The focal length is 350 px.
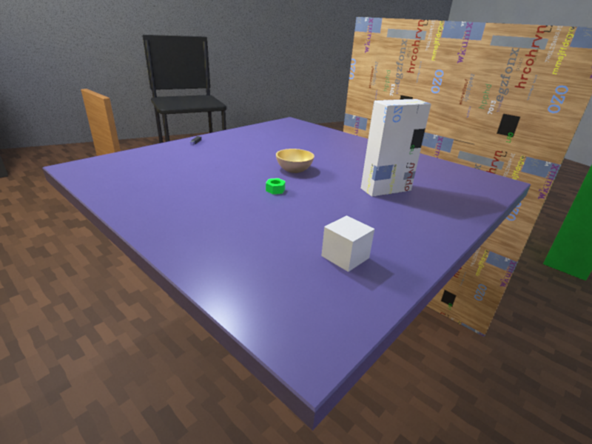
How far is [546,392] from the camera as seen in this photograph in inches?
43.97

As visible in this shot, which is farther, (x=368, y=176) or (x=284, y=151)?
(x=284, y=151)

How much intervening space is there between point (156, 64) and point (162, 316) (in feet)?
6.062

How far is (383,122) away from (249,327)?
1.325ft

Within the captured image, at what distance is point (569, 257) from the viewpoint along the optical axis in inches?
64.76

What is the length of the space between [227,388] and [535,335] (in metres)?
1.137

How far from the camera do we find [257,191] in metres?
0.651

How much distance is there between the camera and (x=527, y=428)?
1.012 m

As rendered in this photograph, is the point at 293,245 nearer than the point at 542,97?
Yes

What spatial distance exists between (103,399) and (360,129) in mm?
1242

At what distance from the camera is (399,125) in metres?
0.602

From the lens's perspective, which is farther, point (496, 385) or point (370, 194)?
point (496, 385)

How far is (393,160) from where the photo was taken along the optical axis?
0.634 m

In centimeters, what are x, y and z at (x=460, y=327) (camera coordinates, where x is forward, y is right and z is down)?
(134.2, 62.6, 40.1)

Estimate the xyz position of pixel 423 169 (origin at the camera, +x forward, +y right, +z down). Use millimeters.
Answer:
(791, 286, -117)

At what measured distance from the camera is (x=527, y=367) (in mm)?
1197

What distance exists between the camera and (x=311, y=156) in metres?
0.749
